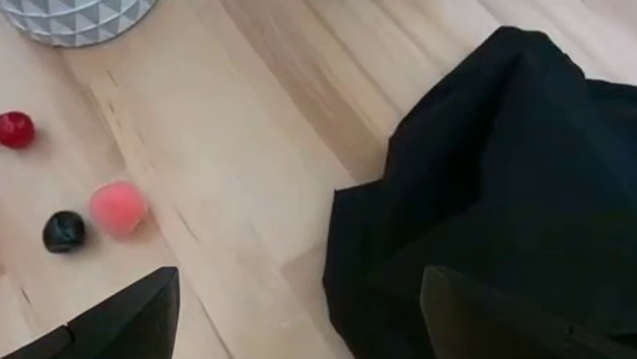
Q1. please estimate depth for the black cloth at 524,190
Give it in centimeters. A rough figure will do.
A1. 19 cm

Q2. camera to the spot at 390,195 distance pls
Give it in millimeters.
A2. 233 mm

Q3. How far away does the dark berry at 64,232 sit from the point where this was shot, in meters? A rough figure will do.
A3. 0.24 m

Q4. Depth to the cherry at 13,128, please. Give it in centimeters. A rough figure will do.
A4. 27 cm

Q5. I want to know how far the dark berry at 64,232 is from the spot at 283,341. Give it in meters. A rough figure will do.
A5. 0.14 m

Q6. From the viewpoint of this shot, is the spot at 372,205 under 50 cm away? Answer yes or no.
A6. Yes

